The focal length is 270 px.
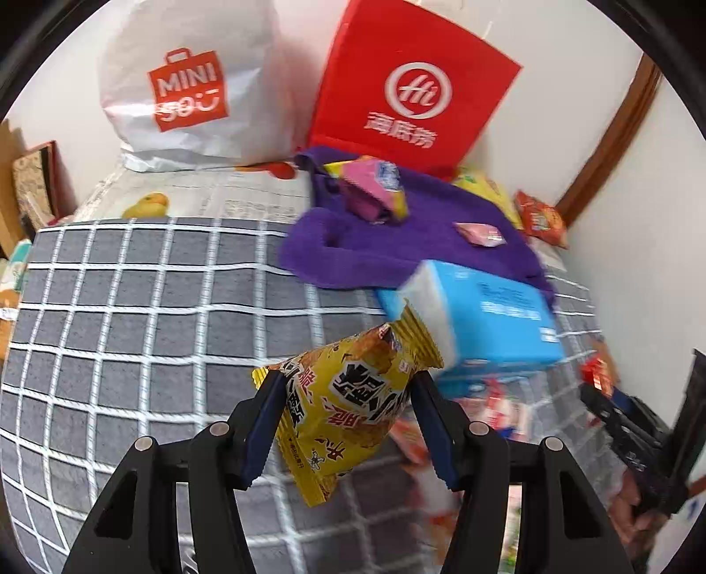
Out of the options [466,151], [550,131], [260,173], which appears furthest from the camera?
[550,131]

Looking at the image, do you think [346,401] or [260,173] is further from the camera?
[260,173]

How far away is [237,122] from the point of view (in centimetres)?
23.2

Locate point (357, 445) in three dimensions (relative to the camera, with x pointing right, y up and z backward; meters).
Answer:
(0.004, -0.054, -0.097)

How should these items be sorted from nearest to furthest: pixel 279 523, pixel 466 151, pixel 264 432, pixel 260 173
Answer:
pixel 264 432 → pixel 279 523 → pixel 260 173 → pixel 466 151

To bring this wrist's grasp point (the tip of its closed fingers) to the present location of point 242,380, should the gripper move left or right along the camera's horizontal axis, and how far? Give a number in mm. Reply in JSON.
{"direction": "left", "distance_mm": 69}

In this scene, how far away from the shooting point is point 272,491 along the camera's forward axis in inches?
5.03

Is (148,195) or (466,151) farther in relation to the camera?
(466,151)

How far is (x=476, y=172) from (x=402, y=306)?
37.4 cm

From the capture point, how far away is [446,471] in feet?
0.211

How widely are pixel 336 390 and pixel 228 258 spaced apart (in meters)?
0.166

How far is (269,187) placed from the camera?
0.940 feet

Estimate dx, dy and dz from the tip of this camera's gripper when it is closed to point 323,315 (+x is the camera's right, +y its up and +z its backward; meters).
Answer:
(-0.019, 0.028, -0.079)

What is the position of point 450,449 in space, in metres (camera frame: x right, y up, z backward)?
(0.029, -0.040, -0.065)

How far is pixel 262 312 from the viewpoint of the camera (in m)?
0.195

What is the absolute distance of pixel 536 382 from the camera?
0.245 metres

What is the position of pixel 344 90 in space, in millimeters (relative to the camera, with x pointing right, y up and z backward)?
(-5, 264, -253)

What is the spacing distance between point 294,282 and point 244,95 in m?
0.213

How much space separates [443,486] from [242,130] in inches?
14.34

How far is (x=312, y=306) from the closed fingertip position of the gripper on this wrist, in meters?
0.092

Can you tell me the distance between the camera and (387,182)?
0.252 metres

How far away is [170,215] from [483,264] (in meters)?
0.374

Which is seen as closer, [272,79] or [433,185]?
[272,79]

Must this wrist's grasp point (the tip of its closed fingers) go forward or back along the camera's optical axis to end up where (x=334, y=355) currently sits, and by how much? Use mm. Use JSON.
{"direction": "back", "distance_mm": 37}

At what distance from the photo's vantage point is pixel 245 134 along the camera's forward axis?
254 mm

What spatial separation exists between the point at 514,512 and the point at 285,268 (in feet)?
0.849

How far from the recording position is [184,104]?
7.51 inches
